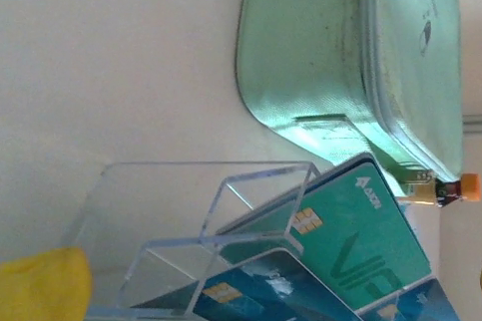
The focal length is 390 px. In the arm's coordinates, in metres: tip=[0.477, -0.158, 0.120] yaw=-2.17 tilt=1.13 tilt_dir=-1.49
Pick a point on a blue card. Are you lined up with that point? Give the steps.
Blue card: pixel (267, 300)
Where the gripper would land, going straight down: (56, 239)
Offset right in the image ≈ 0.029 m
Offset up in the image ≈ -0.018 m
Image right, in the arm's axes = (cos(yaw), sin(yaw)) = (cos(-2.17), sin(-2.17)) = (-0.564, -0.826)
Image up, in the arm's axes = (-sin(yaw), cos(yaw)) = (0.826, -0.564)
Move = offset right × image right + offset up × image up = 0.029 × (-0.564, -0.826) + (-0.018) × (0.826, -0.564) = (-0.031, -0.014) m
Target = tip + move = (0.477, -0.158) + (-0.031, -0.014) = (0.446, -0.172) m
Distance to move = √((-0.031)² + (-0.014)²) = 0.034 m
Lined up (within 0.02 m)? 0.034 ≥ 0.02, so no
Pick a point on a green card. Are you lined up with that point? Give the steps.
Green card: pixel (362, 230)
Where the gripper would land, going straight down: (56, 239)
Offset right in the image ≈ 0.050 m
Offset up in the image ≈ 0.004 m
Image right, in the arm's axes = (cos(yaw), sin(yaw)) = (cos(-2.17), sin(-2.17)) = (-0.564, -0.826)
Image up, in the arm's axes = (-sin(yaw), cos(yaw)) = (0.826, -0.564)
Move = offset right × image right + offset up × image up = 0.050 × (-0.564, -0.826) + 0.004 × (0.826, -0.564) = (-0.025, -0.044) m
Target = tip + move = (0.477, -0.158) + (-0.025, -0.044) = (0.452, -0.202) m
Distance to move = √((-0.025)² + (-0.044)²) = 0.051 m
Lined up (within 0.02 m)? 0.051 ≥ 0.02, so no
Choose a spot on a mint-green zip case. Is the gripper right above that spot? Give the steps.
Mint-green zip case: pixel (357, 31)
Where the gripper would land, going straight down: (56, 239)
Offset right in the image ≈ 0.100 m
Offset up in the image ≈ 0.096 m
Image right, in the arm's axes = (cos(yaw), sin(yaw)) = (cos(-2.17), sin(-2.17)) = (-0.564, -0.826)
Image up, in the arm's axes = (-sin(yaw), cos(yaw)) = (0.826, -0.564)
Move = offset right × image right + offset up × image up = 0.100 × (-0.564, -0.826) + 0.096 × (0.826, -0.564) = (0.023, -0.137) m
Target = tip + move = (0.477, -0.158) + (0.023, -0.137) = (0.500, -0.295) m
Distance to move = √(0.023² + (-0.137)²) = 0.139 m
Lined up (within 0.02 m)? 0.139 ≥ 0.02, so no
